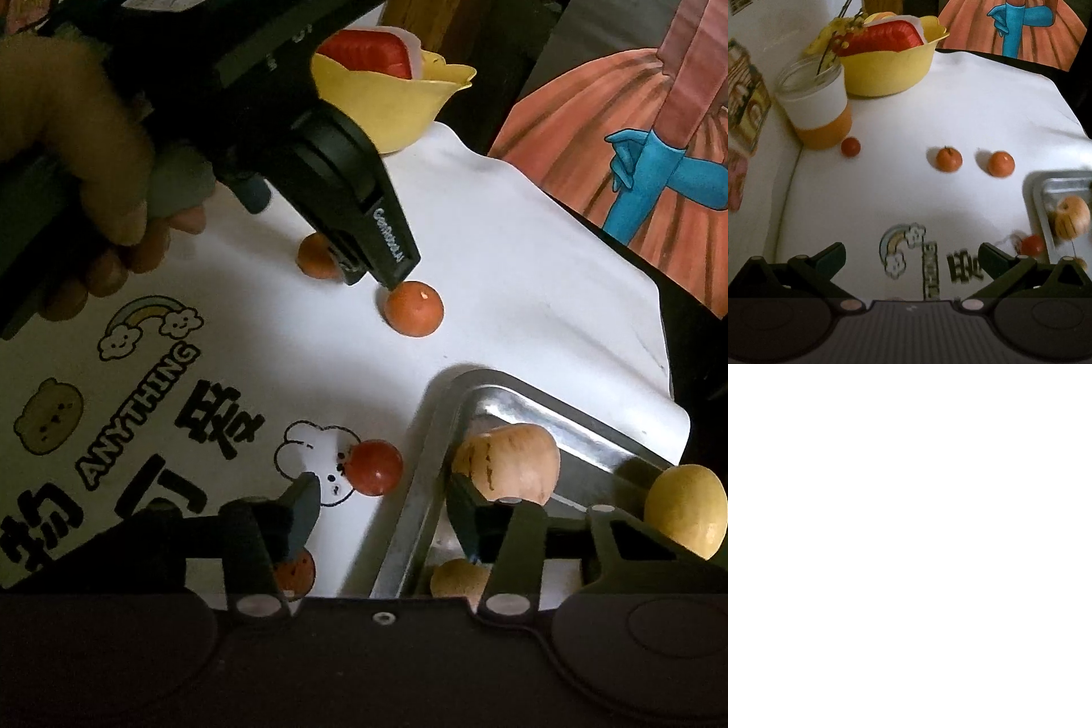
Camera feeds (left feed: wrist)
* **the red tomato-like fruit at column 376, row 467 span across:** 2.6 centimeters
